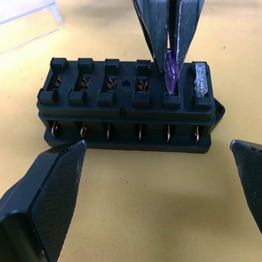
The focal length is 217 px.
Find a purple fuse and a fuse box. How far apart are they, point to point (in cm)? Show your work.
Purple fuse: at (171, 68), depth ≈ 10.0 cm
Fuse box: at (127, 107), depth ≈ 10.4 cm
Difference in the image plane ≈ 2.7 cm
Depth difference = 10.4 - 10.0 = 0.4 cm
Total distance = √(difference in the image plane² + depth difference²) = √(2.7² + 0.4²) = 2.7 cm
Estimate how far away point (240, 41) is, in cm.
16.7
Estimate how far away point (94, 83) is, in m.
0.113
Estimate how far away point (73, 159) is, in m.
0.086
